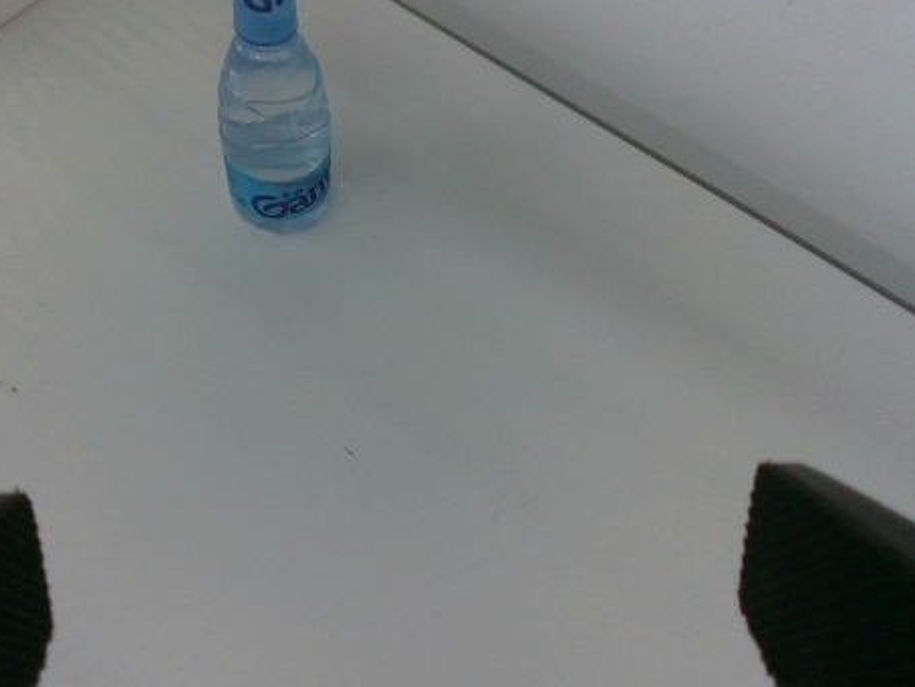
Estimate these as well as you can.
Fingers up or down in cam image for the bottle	up
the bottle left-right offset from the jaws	left: 54 millimetres
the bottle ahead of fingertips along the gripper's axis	390 millimetres
